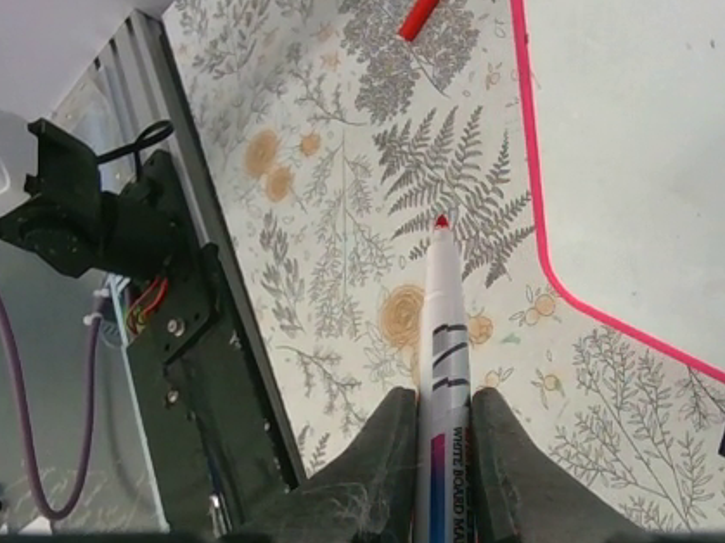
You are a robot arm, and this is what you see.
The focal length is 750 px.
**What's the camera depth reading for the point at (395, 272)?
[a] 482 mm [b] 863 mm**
a

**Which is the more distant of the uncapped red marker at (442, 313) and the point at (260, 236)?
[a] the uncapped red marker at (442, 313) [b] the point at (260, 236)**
b

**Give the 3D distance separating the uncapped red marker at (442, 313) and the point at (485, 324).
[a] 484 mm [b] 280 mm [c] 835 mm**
b

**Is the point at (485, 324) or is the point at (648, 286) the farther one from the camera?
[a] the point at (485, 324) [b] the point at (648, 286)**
a

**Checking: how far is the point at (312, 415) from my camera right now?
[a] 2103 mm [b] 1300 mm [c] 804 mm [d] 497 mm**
d

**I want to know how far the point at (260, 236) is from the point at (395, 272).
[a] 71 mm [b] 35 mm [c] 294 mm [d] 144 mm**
d

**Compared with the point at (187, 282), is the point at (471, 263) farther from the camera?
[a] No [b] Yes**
a

